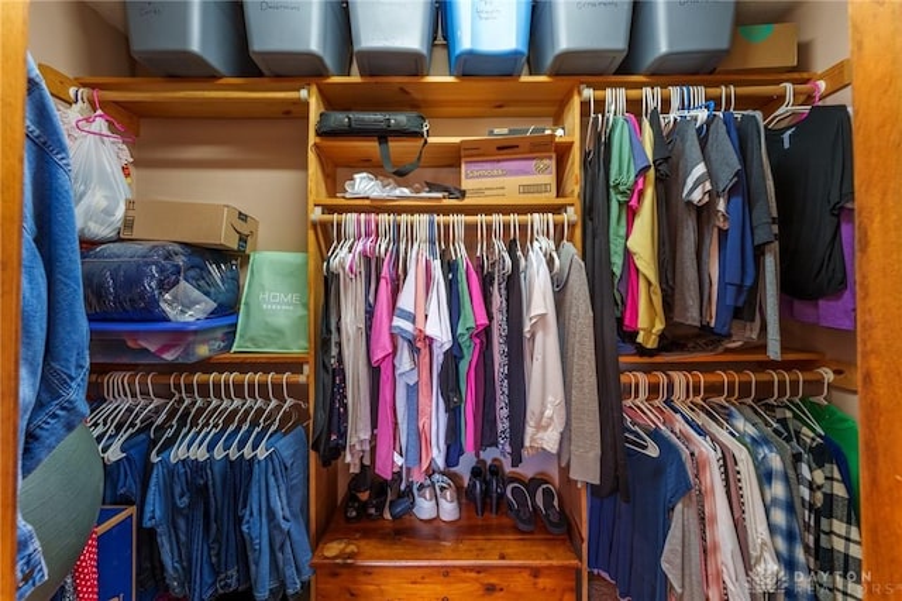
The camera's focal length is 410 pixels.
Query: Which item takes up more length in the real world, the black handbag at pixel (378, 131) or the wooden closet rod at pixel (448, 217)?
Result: the wooden closet rod
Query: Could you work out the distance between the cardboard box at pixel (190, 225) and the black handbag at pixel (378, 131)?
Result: ~0.69 m
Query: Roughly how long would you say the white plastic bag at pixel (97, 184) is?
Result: 0.39 m.
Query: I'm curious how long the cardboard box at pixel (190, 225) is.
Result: Estimated 0.44 m.
